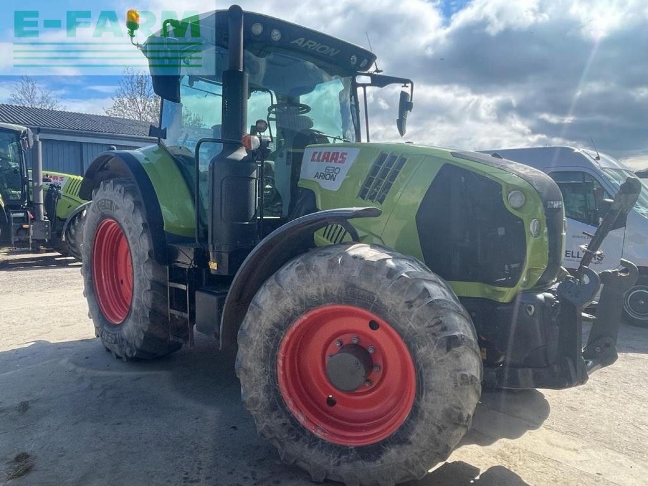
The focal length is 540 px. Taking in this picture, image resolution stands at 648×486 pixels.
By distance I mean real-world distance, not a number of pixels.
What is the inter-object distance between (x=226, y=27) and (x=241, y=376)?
247 cm

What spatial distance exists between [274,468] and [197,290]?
4.84 feet

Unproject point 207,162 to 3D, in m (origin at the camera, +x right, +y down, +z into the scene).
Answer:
(-0.91, -0.63, 4.21)

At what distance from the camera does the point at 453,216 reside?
328 cm

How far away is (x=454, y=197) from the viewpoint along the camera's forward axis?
3.28m

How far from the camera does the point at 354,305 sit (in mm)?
2732

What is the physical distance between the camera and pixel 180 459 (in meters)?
3.07

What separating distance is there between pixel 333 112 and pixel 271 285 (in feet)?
6.87

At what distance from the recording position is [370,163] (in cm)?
349

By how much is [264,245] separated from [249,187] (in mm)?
682

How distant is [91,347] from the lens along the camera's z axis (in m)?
5.22

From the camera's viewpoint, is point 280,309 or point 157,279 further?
point 157,279

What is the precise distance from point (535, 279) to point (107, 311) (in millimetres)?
3823

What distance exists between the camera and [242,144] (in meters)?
3.56

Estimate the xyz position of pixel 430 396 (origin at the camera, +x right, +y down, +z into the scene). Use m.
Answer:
(0.50, 0.72, 2.53)

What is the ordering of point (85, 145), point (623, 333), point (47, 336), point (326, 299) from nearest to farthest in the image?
1. point (326, 299)
2. point (47, 336)
3. point (623, 333)
4. point (85, 145)

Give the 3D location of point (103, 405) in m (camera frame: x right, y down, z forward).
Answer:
(-1.57, 1.16, 3.81)

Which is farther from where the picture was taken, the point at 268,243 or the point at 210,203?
the point at 210,203

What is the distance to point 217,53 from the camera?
404 cm

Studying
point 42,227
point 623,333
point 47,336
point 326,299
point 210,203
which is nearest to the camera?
point 326,299

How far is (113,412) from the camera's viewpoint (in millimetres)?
3707

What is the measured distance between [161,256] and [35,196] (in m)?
8.29
